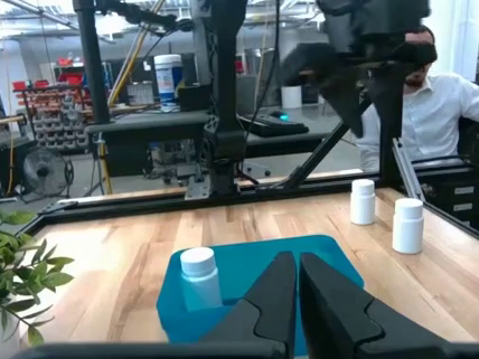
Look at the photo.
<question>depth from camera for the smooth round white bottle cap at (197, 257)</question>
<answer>Depth: 389 mm.</answer>
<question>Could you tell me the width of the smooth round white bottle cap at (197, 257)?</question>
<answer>That'd be about 35 mm.</answer>
